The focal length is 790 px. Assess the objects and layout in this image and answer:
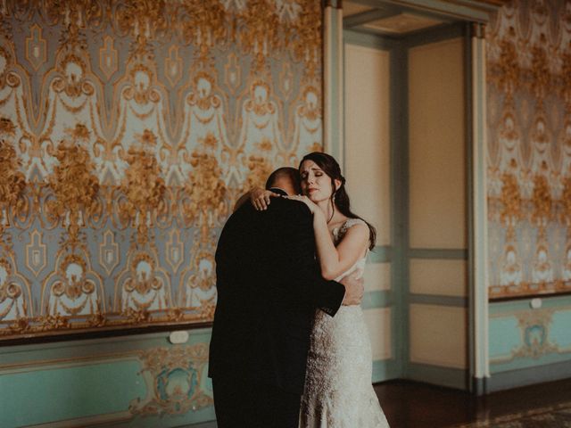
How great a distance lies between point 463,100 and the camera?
626 centimetres

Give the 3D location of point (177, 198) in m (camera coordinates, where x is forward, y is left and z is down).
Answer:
(4.62, 0.62, -0.09)

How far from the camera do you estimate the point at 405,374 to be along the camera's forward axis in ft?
21.6

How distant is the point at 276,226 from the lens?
2893 millimetres

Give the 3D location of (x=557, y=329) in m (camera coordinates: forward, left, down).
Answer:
(6.89, -2.35, 1.00)

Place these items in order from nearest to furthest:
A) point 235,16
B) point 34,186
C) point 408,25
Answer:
point 34,186 < point 235,16 < point 408,25

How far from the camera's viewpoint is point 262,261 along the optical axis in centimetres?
290

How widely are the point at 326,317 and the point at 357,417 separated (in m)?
0.45

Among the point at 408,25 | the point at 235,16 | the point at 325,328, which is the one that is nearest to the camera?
the point at 325,328

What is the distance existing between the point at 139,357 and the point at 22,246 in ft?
3.01

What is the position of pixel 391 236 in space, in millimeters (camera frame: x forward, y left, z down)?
(6629, -882, 190)

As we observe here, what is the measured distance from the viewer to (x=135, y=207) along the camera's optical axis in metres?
4.44

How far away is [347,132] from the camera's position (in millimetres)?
6438

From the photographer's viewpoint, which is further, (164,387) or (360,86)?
(360,86)

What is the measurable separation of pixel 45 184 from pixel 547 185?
14.6 feet

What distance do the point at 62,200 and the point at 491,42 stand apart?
3799 millimetres

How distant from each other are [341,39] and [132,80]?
1559 mm

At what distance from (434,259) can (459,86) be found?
54.8 inches

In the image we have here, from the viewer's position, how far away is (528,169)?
264 inches

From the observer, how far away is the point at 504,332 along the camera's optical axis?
6.43 m

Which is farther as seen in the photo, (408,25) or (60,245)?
(408,25)

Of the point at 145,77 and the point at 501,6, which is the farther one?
the point at 501,6

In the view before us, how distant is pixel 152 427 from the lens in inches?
177
